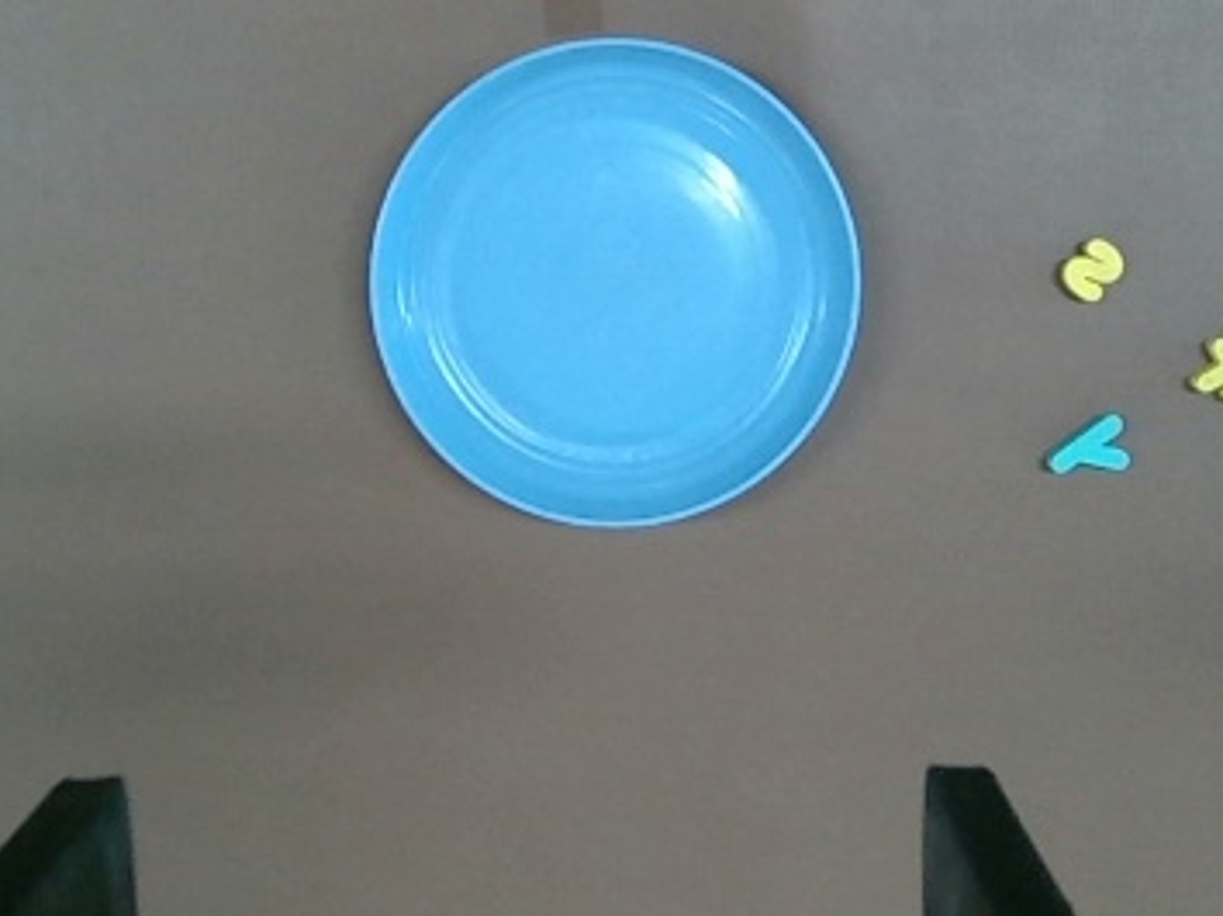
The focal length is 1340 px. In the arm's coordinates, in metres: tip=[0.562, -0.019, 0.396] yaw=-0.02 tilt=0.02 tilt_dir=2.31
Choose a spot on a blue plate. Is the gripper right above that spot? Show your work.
Blue plate: at (613, 257)
Where the gripper would land: (608, 370)
Error right in the picture ≈ 0.003 m
Error up in the picture ≈ 0.047 m
Picture right, in the arm's axes = (cos(yaw), sin(yaw)) = (cos(-0.02), sin(-0.02)) = (1.000, -0.020)
Picture up, in the arm's axes = (-sin(yaw), cos(yaw)) = (0.020, 1.000)
Move = error right × picture right + error up × picture up = 0.003 × (1.000, -0.020) + 0.047 × (0.020, 1.000) = (0.004, 0.047) m
Target = tip + move = (0.562, -0.019) + (0.004, 0.047) = (0.566, 0.028) m
Distance to move = √(0.004² + 0.047²) = 0.047 m
Lined up (within 0.02 m)? 0.047 ≥ 0.02, so no
